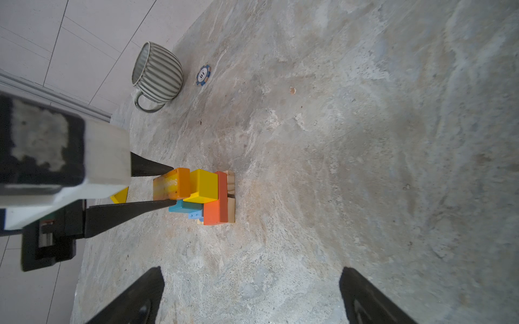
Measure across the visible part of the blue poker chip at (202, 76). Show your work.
True size ~ 4.2 cm
Edge pixels: (198, 85), (209, 65)
Size in pixels = sqrt((209 - 198)**2 + (85 - 65)**2) = 23 px
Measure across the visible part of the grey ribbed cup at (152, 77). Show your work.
True size ~ 10.9 cm
Edge pixels: (132, 70), (181, 89)
Size in pixels = sqrt((181 - 132)**2 + (89 - 70)**2) = 53 px
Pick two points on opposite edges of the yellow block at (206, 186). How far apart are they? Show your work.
True size ~ 3.3 cm
Edge pixels: (190, 185), (218, 188)
Size in pixels = sqrt((218 - 190)**2 + (188 - 185)**2) = 28 px
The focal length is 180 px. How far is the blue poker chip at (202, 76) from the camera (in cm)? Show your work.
Distance = focal length * true size / size in pixels = 180 * 4.2 / 23 = 32.9 cm
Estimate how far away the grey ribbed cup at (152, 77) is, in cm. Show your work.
Distance = focal length * true size / size in pixels = 180 * 10.9 / 53 = 37.0 cm
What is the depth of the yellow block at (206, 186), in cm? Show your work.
Distance = focal length * true size / size in pixels = 180 * 3.3 / 28 = 21.2 cm
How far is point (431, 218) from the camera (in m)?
0.127
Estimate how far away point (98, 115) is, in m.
0.752
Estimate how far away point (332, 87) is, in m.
0.190
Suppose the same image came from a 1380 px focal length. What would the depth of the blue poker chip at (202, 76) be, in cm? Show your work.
Distance = focal length * true size / size in pixels = 1380 * 4.2 / 23 = 252.0 cm
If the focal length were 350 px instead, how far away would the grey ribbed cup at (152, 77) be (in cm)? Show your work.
Distance = focal length * true size / size in pixels = 350 * 10.9 / 53 = 72.0 cm
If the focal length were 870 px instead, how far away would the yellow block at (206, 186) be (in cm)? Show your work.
Distance = focal length * true size / size in pixels = 870 * 3.3 / 28 = 102.5 cm
